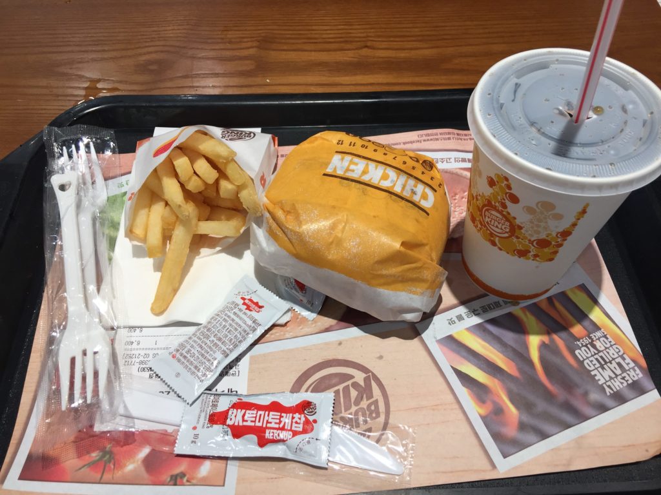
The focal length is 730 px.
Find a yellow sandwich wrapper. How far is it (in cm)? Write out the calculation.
Location: (357, 224)
Edge pixels: (266, 176), (445, 272)
Size in the image = √((445 - 266)² + (272 - 176)²) = 203 px
True size ≈ 11.6 cm
Distance from the camera = focal length × true size / size in the image = 730 × 11.6 / 203 = 41.7 cm
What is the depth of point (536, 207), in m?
0.370
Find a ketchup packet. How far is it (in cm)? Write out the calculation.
Location: (259, 427)
Edge pixels: (180, 428), (330, 425)
Size in the image = √((330 - 180)² + (428 - 425)²) = 150 px
True size ≈ 8.4 cm
Distance from the camera = focal length × true size / size in the image = 730 × 8.4 / 150 = 40.9 cm
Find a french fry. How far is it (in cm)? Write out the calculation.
Location: (175, 259)
Edge pixels: (158, 313), (192, 202)
Size in the image = √((192 - 158)² + (313 - 202)²) = 116 px
True size ≈ 6.9 cm
Distance from the camera = focal length × true size / size in the image = 730 × 6.9 / 116 = 43.4 cm
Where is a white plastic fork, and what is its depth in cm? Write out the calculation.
Location: (77, 309)
Edge pixels: (64, 173), (88, 401)
Size in the image = √((88 - 64)² + (401 - 173)²) = 229 px
True size ≈ 13.9 cm
Distance from the camera = focal length × true size / size in the image = 730 × 13.9 / 229 = 44.3 cm
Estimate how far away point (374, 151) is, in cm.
44.0
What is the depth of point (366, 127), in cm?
54.0
